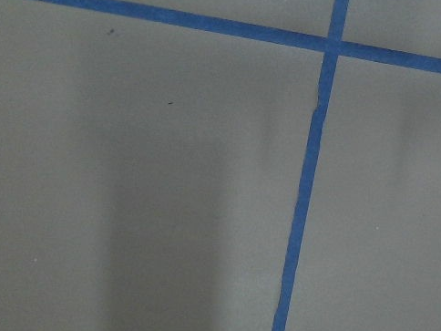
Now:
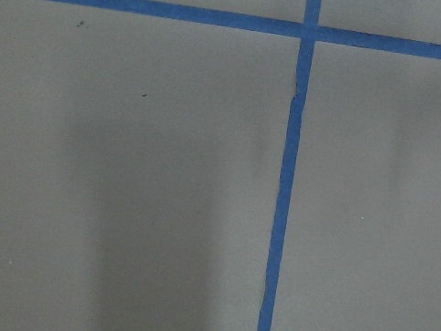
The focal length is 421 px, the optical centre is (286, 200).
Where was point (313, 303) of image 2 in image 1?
[327, 308]
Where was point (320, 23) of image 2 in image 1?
[343, 38]
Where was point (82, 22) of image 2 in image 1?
[112, 30]
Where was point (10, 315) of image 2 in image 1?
[31, 311]
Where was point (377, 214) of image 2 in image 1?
[391, 225]
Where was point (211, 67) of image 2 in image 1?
[236, 77]
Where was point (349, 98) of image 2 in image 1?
[368, 112]
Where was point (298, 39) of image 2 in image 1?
[322, 53]
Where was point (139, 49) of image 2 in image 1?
[167, 58]
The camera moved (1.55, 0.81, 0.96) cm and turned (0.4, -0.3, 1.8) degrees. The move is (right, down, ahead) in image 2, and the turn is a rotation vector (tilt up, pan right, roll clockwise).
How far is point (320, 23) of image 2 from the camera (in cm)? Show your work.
In image 1: (343, 38)
Lens distortion: small
Without the rotation = (343, 38) rotated by (-0.4, 0.3, -1.8) degrees = (340, 40)
Disparity in x = 340 - 320 = 20 px
Pixels from centre = 340 - 286 = 54 px
Depth = (focal length * move right - pixels from centre * move ahead) / disparity = (421 * 1.55 - 54 * 0.96) / 20 = (652.55 - 51.84) / 20 = 600.71 / 20 = 30.0 cm
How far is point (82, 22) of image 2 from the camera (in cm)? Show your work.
In image 1: (112, 30)
Lens distortion: small
Without the rotation = (112, 30) rotated by (-0.4, 0.3, -1.8) degrees = (110, 39)
Disparity in x = 110 - 82 = 28 px
Pixels from centre = 110 - 286 = -176 px
Depth = (focal length * move right - pixels from centre * move ahead) / disparity = (421 * 1.55 - (-176) * 0.96) / 28 = (652.55 - (-168.96)) / 28 = 821.51 / 28 = 29.3 cm
